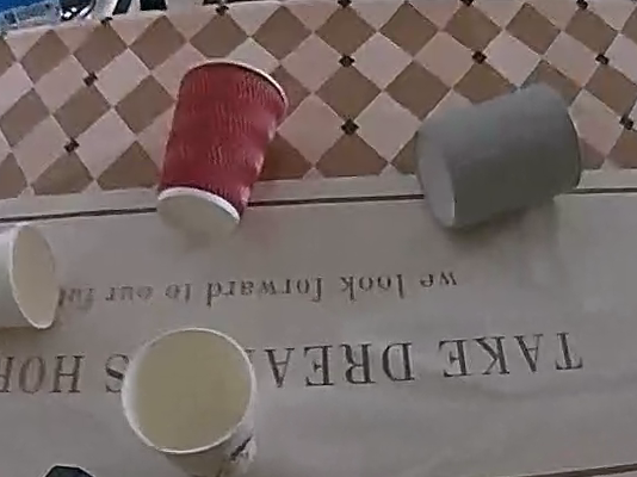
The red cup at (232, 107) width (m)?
Looks like 0.074 meters.
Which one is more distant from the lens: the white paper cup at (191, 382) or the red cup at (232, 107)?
The red cup.
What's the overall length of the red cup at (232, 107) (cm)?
It measures roughly 13.1 centimeters.
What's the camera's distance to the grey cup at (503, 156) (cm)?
It's roughly 50.6 centimeters from the lens.
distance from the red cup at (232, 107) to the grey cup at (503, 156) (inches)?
Best guess: 7.9 inches.
